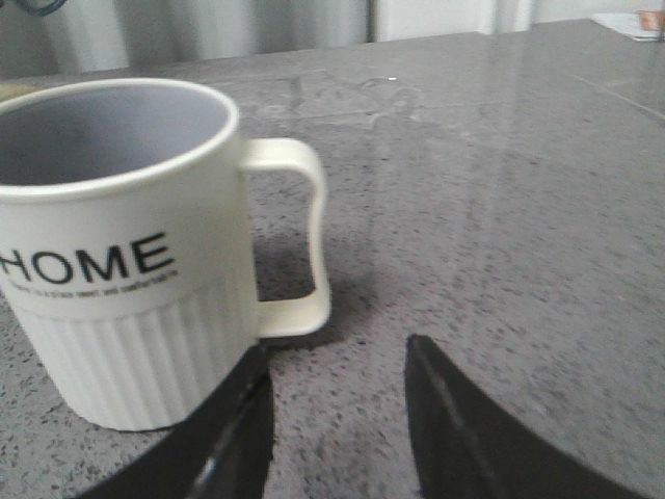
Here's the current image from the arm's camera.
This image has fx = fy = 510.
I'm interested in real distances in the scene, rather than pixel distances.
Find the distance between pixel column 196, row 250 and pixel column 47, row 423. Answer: In the real scene, pixel column 196, row 250 and pixel column 47, row 423 are separated by 91 mm, point to point.
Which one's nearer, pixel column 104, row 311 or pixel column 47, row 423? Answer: Weighing pixel column 104, row 311 against pixel column 47, row 423 for camera distance, the nearer is pixel column 104, row 311.
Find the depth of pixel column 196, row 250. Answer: Pixel column 196, row 250 appears at a camera distance of 144 mm.
